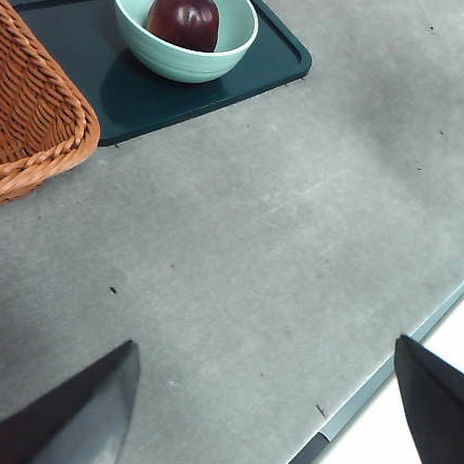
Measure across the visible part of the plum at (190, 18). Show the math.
Actual size ≈ 5.6 cm
Opposite edges: (151, 8), (218, 25)
Size in pixels = √((218 - 151)² + (25 - 8)²) = 69 px
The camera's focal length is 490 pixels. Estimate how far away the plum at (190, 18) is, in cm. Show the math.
Depth = focal length × actual size / size in pixels = 490 × 5.6 / 69 = 39.8 cm
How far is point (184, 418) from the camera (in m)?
0.296
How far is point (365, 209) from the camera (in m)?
0.439
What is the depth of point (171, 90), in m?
0.427
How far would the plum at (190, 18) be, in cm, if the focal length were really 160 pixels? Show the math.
Depth = focal length × actual size / size in pixels = 160 × 5.6 / 69 = 13.0 cm
